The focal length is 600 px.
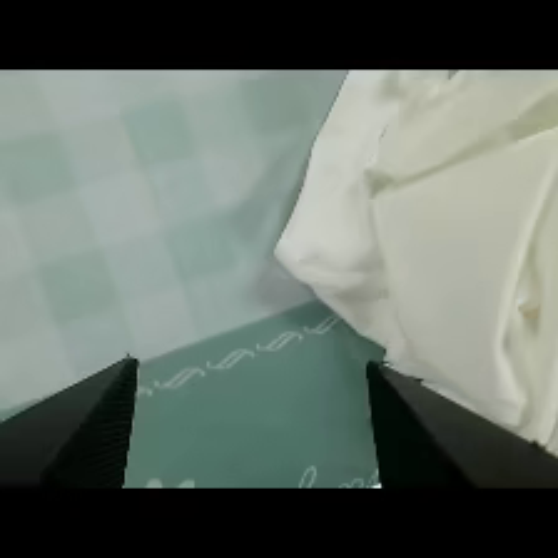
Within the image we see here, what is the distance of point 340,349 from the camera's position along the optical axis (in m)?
0.40

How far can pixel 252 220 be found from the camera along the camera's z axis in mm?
376

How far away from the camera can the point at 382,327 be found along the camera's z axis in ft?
1.32

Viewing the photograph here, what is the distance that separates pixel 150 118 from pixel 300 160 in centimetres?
9.7

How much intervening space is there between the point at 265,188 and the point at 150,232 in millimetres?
78

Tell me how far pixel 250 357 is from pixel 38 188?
0.528ft

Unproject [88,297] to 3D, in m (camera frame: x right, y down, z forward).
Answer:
(-0.100, 0.005, 0.348)

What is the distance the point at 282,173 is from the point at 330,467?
0.643ft

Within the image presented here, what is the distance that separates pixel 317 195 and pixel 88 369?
0.587ft

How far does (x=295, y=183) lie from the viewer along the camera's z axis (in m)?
0.38

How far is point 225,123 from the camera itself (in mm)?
371

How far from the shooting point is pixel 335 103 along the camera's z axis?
0.39 metres

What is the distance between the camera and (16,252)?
33.6cm

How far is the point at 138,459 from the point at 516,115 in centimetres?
34.9

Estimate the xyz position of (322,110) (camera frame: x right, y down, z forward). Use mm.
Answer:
(41, -116, 389)

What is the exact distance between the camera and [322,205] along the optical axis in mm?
389

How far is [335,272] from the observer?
39.3 cm

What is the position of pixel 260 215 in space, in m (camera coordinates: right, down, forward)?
(0.000, -0.046, 0.378)
